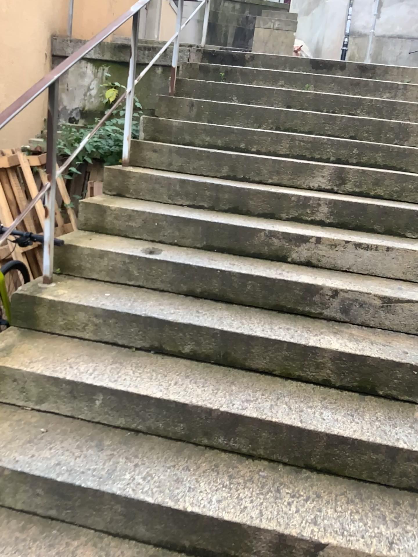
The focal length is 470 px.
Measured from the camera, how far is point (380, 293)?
2135 mm

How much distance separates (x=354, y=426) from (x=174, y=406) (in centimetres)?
65

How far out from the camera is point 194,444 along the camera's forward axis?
1.72 meters

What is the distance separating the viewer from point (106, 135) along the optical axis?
3762 mm

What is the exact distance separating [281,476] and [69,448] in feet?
2.41

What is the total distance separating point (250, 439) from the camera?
1.67 meters

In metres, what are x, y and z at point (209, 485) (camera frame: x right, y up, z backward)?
(0.00, -0.69, -1.52)

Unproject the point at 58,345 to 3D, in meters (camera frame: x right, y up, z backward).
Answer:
(-0.63, -0.31, -1.98)

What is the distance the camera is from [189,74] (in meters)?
4.00

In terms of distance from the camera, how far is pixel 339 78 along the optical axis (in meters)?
3.95

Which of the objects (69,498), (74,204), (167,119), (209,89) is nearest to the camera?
(69,498)

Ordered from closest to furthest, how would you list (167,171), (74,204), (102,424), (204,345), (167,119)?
(102,424) → (204,345) → (74,204) → (167,171) → (167,119)

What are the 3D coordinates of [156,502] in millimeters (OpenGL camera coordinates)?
(-158, -708, -1438)

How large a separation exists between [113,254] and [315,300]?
0.99 m

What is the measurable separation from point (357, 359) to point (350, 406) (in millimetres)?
199

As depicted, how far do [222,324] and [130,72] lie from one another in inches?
82.6

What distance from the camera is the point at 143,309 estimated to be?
2021mm

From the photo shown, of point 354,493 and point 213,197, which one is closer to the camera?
point 354,493

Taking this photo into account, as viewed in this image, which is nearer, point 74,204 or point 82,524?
point 82,524

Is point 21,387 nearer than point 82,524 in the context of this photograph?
No

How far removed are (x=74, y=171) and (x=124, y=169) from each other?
3.77ft

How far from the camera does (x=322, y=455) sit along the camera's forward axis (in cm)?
163

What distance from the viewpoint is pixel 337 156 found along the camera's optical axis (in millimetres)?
3117
